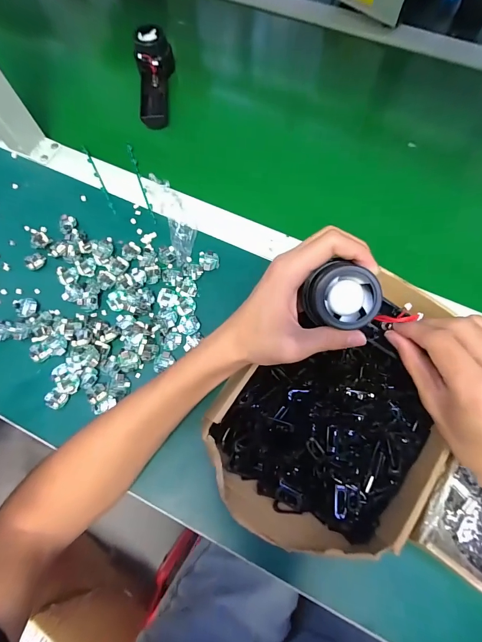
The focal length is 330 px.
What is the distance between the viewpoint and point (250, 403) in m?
0.334

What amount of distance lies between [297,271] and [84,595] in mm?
927

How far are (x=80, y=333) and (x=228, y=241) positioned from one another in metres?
0.207

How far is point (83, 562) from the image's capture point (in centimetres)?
81.8

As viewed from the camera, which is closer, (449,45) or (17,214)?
(17,214)

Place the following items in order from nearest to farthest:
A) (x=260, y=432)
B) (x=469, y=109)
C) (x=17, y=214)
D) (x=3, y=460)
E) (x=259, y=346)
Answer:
(x=259, y=346) → (x=260, y=432) → (x=17, y=214) → (x=3, y=460) → (x=469, y=109)

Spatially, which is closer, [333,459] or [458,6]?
[333,459]

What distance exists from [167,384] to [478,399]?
0.721 feet

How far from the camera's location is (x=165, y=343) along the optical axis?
38.5cm

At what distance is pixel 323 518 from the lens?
30.3cm

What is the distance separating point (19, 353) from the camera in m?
0.383

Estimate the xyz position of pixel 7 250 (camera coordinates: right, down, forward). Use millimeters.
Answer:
(-302, -92, 433)

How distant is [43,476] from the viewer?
289 millimetres

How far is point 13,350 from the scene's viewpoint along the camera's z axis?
0.386 metres

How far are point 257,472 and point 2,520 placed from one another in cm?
21.7

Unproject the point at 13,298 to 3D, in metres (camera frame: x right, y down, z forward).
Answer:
(-0.277, -0.027, 0.407)

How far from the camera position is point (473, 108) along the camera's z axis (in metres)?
1.586

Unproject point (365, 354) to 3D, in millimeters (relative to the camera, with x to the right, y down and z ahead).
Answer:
(130, 35, 352)

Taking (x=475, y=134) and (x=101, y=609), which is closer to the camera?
(x=101, y=609)

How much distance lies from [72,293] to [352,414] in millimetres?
346

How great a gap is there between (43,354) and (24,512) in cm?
16.3

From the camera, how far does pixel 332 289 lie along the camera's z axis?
9.84 inches

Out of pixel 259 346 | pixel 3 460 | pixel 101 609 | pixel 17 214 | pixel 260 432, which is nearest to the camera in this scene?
pixel 259 346
